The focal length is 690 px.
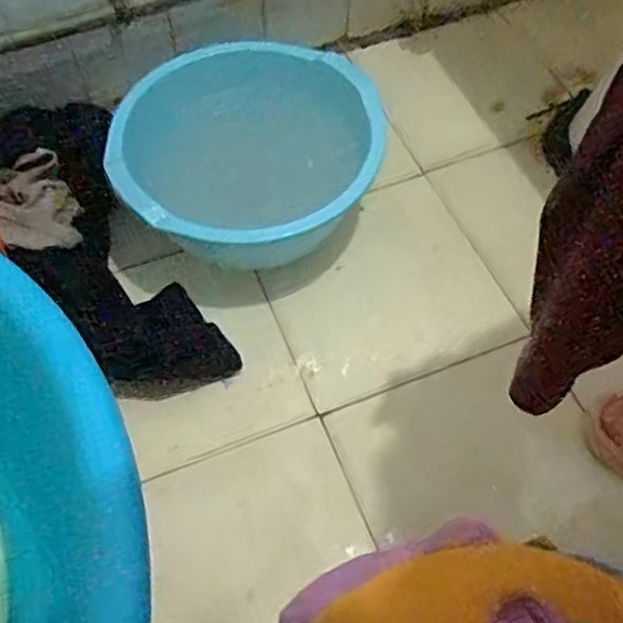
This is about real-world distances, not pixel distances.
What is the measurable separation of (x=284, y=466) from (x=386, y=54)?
75.8 centimetres

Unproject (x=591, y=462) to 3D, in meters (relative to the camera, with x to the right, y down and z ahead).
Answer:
(0.319, 0.172, 0.800)

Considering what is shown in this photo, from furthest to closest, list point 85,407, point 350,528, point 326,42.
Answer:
1. point 326,42
2. point 350,528
3. point 85,407

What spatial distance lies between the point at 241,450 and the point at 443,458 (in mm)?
237

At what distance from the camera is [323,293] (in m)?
0.944

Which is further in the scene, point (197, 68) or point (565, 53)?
point (565, 53)

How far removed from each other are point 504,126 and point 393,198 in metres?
0.276

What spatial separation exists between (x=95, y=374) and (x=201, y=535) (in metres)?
0.497

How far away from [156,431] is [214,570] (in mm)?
174

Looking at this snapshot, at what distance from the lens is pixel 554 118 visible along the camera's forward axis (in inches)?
42.05

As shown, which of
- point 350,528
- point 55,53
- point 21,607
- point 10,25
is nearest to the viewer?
point 21,607

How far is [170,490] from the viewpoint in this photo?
2.607 feet

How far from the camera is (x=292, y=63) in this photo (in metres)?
0.969

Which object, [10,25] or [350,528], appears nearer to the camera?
[350,528]

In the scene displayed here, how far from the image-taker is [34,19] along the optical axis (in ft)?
2.909

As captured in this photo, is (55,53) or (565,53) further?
(565,53)

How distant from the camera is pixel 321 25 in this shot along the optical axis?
1.101 m

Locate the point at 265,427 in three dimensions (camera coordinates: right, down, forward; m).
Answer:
(-0.056, 0.139, 0.835)

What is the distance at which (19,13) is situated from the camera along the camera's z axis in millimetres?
859

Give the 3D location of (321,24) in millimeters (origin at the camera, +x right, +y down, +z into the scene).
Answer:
(16, -468, 1099)

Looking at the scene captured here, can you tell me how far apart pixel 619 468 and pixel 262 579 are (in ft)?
1.373

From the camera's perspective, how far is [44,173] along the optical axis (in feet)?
2.797

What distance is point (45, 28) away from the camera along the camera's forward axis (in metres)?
0.918
